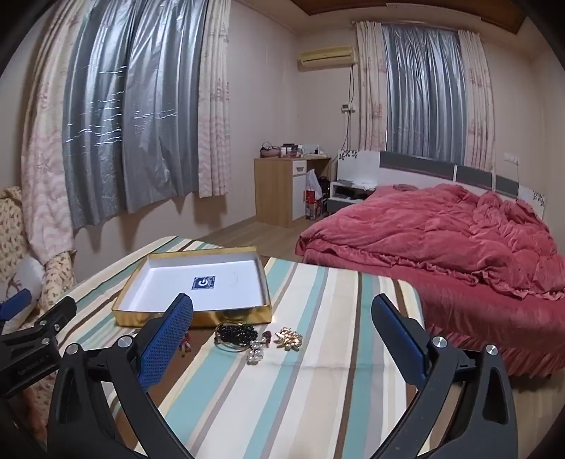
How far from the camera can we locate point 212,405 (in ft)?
0.606

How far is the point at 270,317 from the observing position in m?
0.321

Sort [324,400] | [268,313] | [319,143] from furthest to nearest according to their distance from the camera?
[319,143] > [268,313] > [324,400]

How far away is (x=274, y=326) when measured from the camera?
1.038 feet

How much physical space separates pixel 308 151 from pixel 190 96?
150.9 centimetres

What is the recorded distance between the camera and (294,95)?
2.367m

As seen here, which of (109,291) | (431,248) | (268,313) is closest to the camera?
(268,313)

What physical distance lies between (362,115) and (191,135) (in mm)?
1831

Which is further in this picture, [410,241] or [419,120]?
[419,120]

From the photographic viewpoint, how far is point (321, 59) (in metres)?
2.011

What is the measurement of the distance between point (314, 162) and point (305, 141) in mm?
427

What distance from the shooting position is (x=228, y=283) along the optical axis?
42.2cm

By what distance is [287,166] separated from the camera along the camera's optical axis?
1944mm

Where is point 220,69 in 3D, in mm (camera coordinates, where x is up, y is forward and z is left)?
(1285, 1261, 477)

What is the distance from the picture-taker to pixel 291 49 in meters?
2.055

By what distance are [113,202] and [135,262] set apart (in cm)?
96.6

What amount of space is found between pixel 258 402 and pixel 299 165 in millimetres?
2019

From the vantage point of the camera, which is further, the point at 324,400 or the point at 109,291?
the point at 109,291

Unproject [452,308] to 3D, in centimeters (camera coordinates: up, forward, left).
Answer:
(-21.6, 47.7, -51.1)

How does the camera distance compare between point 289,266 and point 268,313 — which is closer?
point 268,313

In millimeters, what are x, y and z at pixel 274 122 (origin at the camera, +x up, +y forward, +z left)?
(1274, 2206, 90)

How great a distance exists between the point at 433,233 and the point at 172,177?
63.69 inches

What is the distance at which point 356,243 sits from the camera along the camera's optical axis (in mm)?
768
